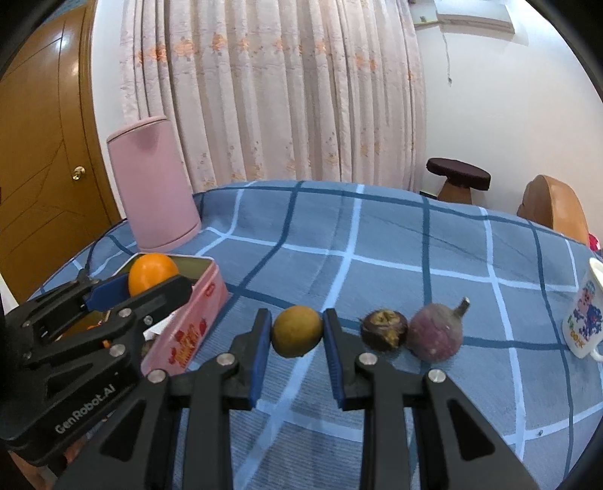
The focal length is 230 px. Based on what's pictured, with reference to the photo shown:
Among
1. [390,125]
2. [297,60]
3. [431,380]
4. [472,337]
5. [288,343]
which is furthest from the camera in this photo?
[390,125]

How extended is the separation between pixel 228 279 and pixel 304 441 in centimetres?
20.7

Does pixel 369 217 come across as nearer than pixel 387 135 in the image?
Yes

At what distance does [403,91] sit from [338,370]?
225.6cm

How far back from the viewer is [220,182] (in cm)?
102.6

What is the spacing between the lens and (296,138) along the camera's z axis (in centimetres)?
116.7

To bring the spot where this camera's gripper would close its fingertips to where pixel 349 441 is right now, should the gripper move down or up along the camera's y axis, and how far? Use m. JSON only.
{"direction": "down", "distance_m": 0.091}

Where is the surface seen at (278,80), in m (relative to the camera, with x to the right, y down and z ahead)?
(-0.081, -0.905, 0.922)

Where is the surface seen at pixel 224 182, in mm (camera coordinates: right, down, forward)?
(-336, -364, 1036)

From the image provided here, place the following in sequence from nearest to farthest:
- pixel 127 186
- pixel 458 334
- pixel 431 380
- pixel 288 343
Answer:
pixel 431 380 → pixel 288 343 → pixel 458 334 → pixel 127 186

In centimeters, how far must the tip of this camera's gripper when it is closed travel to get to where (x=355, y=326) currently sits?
10.1

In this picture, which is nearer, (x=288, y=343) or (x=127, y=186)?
(x=288, y=343)

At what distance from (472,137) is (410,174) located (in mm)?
823

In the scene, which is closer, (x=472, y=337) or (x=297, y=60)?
(x=472, y=337)

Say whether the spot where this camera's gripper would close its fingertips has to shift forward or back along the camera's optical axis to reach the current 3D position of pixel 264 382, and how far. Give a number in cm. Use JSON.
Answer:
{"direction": "forward", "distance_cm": 3.8}

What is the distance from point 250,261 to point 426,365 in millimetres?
247

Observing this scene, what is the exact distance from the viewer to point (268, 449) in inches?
4.71

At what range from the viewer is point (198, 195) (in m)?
0.46

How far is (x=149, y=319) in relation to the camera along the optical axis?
3.75 inches

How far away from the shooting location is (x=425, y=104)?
1683 millimetres

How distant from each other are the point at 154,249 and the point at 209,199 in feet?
0.50

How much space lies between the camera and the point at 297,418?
139 millimetres

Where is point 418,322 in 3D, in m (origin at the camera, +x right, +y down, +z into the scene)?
(0.099, 0.051, 0.161)

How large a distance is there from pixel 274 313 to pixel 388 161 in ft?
6.32

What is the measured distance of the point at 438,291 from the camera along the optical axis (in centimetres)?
22.8

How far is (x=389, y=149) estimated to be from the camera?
5.517 feet

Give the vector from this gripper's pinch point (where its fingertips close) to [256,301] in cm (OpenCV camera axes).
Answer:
(-4.2, 1.1, 11.6)
